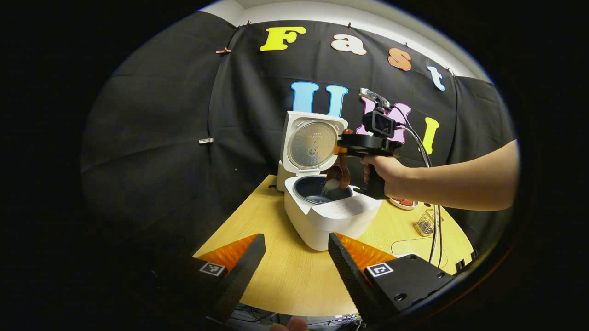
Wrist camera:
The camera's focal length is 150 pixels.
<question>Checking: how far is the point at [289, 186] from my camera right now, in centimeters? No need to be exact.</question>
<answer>49 centimeters</answer>
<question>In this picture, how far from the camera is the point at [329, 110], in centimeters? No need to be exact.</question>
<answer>77 centimeters</answer>
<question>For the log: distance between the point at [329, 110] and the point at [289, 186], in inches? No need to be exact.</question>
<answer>23 inches</answer>
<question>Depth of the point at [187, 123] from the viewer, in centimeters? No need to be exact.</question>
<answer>61 centimeters</answer>
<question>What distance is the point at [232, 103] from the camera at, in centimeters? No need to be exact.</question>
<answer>78 centimeters</answer>
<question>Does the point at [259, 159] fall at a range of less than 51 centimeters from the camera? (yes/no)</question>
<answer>No</answer>
